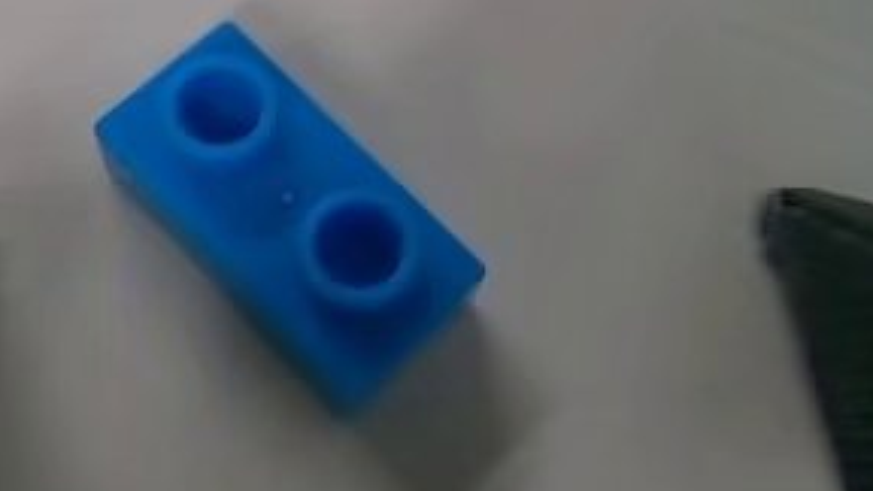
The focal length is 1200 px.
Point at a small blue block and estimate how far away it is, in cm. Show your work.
Pixel: (341, 265)
Opposite edges: (152, 81), (418, 347)
Apparent span = √((418 - 152)² + (347 - 81)²) = 376 px
True span ≈ 2.9 cm
Distance = focal length · true span / apparent span = 1200 · 2.9 / 376 = 9.3 cm
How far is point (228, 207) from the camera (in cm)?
9.1
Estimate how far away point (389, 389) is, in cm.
10.0
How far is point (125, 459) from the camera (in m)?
0.10
